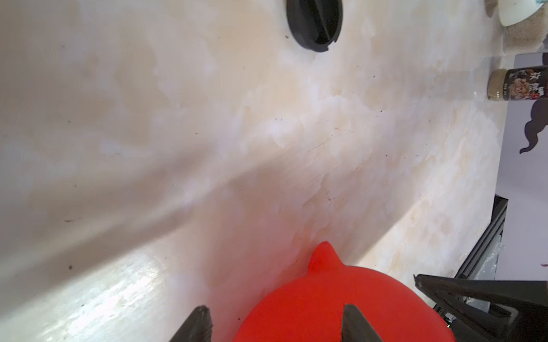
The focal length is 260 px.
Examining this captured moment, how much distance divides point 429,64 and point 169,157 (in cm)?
23.5

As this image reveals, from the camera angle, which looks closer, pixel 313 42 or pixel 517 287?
pixel 313 42

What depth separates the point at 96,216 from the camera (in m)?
0.099

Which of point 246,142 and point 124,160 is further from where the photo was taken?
point 246,142

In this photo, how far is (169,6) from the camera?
0.330 feet

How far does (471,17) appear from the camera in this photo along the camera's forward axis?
0.884ft

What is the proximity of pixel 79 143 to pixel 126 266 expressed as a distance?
0.050 metres

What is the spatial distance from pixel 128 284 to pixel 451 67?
0.317m

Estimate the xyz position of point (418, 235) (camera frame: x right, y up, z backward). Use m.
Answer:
(0.164, -0.069, -0.298)

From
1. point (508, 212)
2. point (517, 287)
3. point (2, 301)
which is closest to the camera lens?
point (2, 301)

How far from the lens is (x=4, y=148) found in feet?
0.263

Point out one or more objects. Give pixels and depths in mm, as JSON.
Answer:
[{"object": "black cap", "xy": [315, 8], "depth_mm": 137}]

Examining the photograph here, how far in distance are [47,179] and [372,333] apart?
0.378 ft

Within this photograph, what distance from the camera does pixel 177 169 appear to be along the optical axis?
0.114 metres

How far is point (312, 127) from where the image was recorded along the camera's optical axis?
16.1 cm

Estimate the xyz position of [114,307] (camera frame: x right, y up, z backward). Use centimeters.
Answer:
(-6.7, -5.4, -10.9)

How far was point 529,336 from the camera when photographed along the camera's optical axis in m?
0.173

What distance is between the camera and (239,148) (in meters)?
0.132
